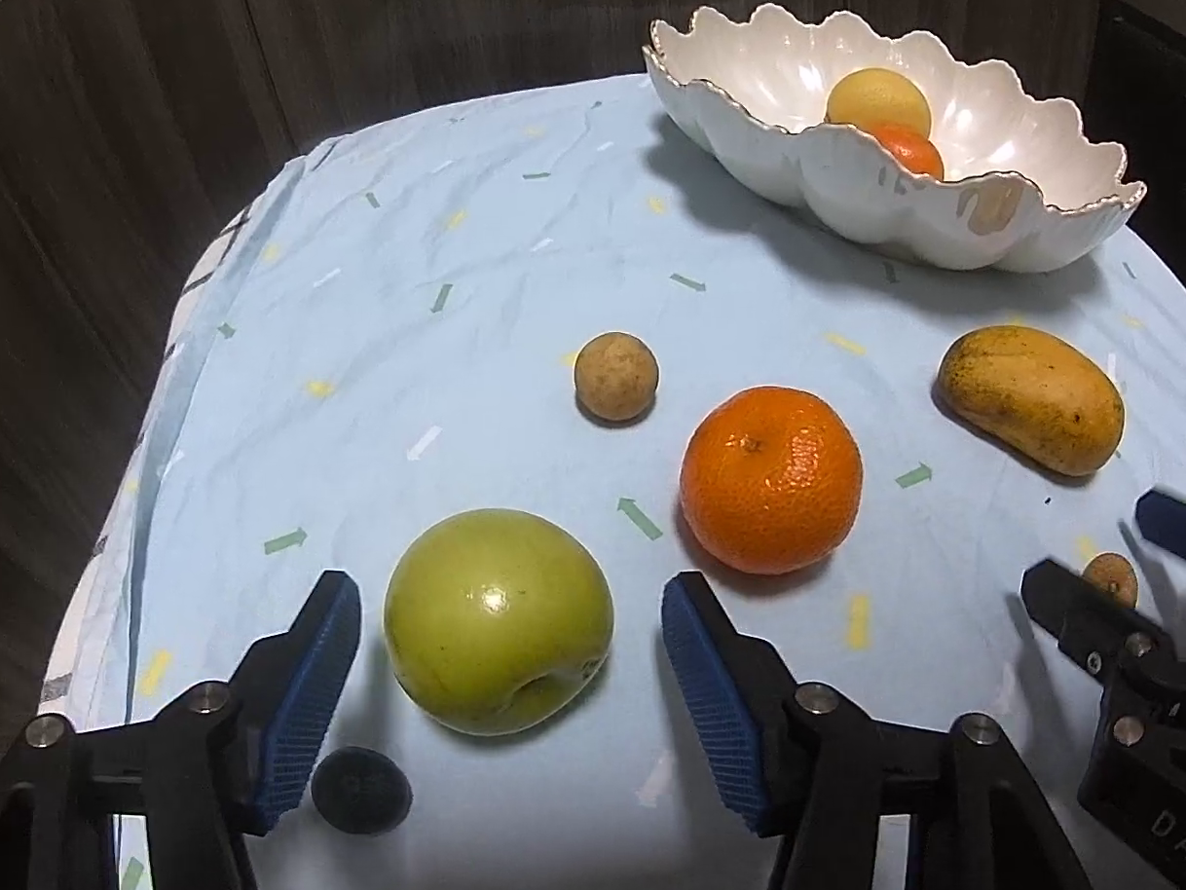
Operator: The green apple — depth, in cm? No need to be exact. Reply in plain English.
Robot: I'd estimate 10 centimeters.
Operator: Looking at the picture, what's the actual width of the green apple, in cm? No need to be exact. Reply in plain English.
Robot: It measures about 5 centimeters.
